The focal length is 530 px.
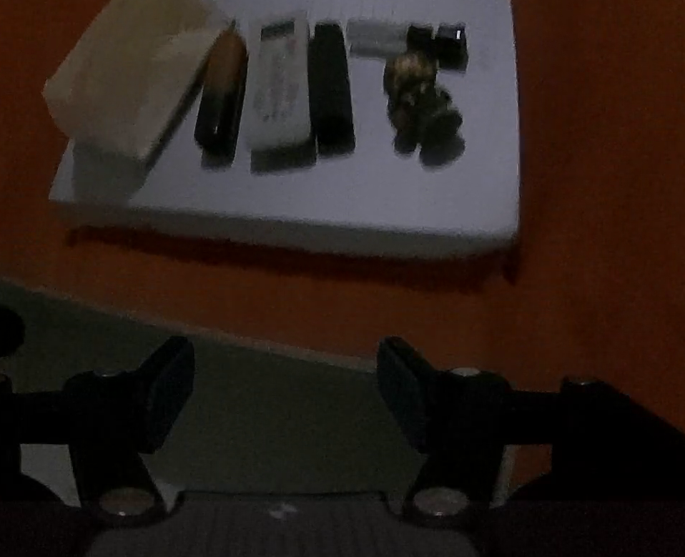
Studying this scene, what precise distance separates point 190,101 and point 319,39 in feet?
0.356

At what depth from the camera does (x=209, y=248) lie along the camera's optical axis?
391 mm

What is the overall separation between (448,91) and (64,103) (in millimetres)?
267

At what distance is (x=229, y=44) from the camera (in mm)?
369

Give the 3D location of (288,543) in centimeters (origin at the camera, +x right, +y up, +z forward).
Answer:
(-0.5, -2.9, 5.3)

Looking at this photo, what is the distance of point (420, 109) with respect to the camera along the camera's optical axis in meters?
0.327

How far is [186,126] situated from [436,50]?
0.627 ft

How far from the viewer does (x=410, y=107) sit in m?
0.329

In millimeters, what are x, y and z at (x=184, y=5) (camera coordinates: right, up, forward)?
(-125, 220, 375)

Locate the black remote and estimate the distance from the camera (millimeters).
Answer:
(334, 84), 345 millimeters

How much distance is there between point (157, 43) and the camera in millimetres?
368

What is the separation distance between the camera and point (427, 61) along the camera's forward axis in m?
0.337

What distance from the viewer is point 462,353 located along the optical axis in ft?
1.126

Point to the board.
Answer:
(360, 213)

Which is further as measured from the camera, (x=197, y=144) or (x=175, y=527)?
(x=197, y=144)

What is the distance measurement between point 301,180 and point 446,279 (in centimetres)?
11.7

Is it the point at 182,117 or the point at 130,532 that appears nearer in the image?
the point at 130,532

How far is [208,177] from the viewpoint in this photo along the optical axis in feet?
1.175
